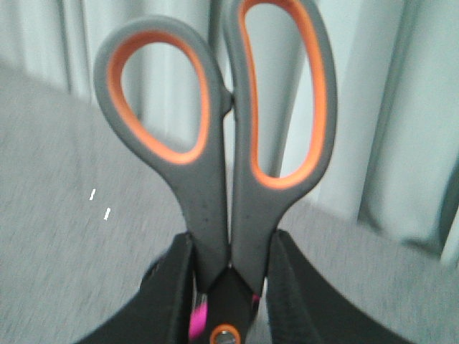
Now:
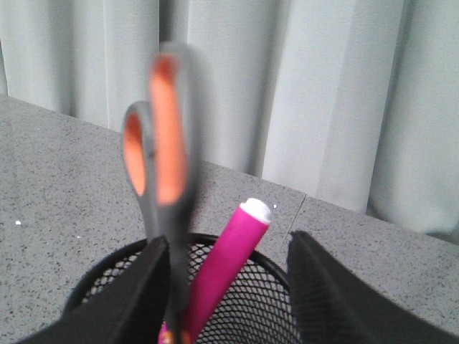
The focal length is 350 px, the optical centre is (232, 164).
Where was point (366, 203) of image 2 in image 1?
[359, 206]
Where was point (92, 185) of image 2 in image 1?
[154, 184]
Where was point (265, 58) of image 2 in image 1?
[286, 90]
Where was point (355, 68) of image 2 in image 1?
[350, 109]
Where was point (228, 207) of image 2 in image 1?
hidden
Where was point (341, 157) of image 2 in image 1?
[340, 172]
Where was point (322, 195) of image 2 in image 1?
[325, 199]
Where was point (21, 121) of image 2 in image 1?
[103, 127]
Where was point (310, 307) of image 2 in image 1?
on the gripper
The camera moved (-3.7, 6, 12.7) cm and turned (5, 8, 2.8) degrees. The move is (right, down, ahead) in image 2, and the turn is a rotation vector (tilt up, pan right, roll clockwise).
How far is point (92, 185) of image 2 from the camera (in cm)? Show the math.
Same point in image 1: (154, 184)
Lens distortion: small
With the camera's turn undone = (154, 184) rotated by (-5, -8, -2.8) degrees = (102, 222)
Parallax in y = 222 - 185 = 37 px
Pixels from centre = 222 - 164 = 58 px
Depth = (focal length * move down - pixels from centre * move ahead) / parallax = (350 * 6 - 58 * 12.7) / 37 = (2100 - 736.6) / 37 = 1363.4 / 37 = 36.8 cm
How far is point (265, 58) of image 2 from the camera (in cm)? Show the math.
Same point in image 1: (286, 90)
Lens distortion: small
With the camera's turn undone = (286, 90) rotated by (-5, -8, -2.8) degrees = (233, 121)
Parallax in y = 121 - 58 = 63 px
Pixels from centre = 121 - 164 = -43 px
Depth = (focal length * move down - pixels from centre * move ahead) / parallax = (350 * 6 - (-43) * 12.7) / 63 = (2100 - (-546.1)) / 63 = 2646.1 / 63 = 42.0 cm
